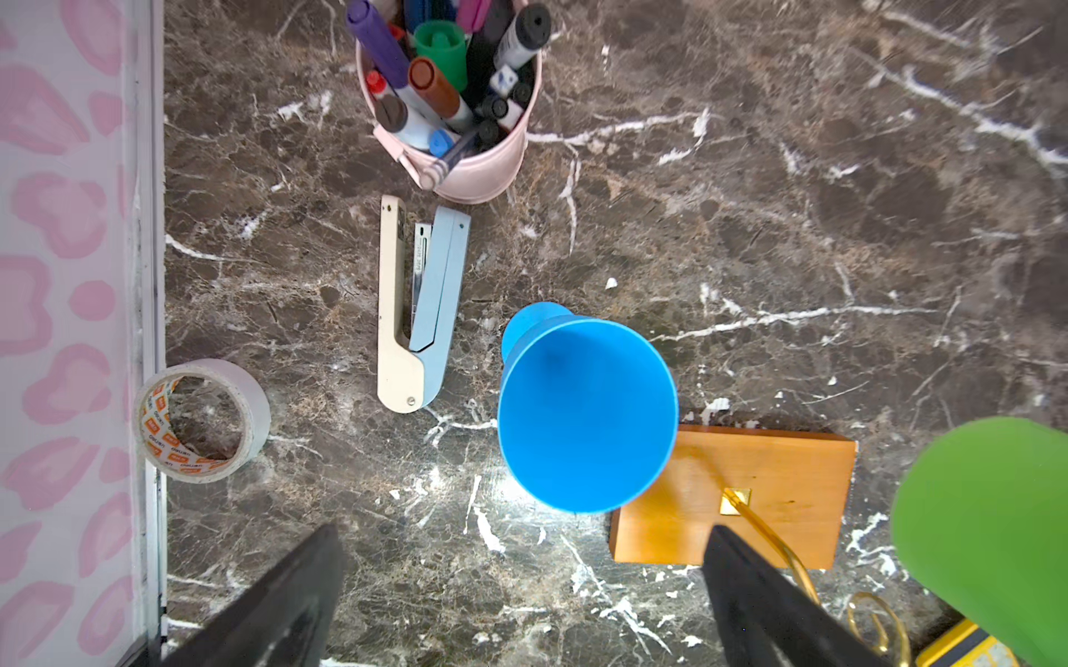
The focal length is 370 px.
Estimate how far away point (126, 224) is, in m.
0.321
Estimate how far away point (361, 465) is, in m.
0.332
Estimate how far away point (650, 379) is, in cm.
17.9
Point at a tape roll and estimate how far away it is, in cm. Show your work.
Location: (168, 454)
Edges: (175, 366), (230, 474)
Size in pixels = sqrt((230 - 175)^2 + (474 - 366)^2) = 121 px
Real size ≈ 9.0 cm
Depth = focal length * real size / size in pixels = 370 * 9.0 / 121 = 27.5 cm
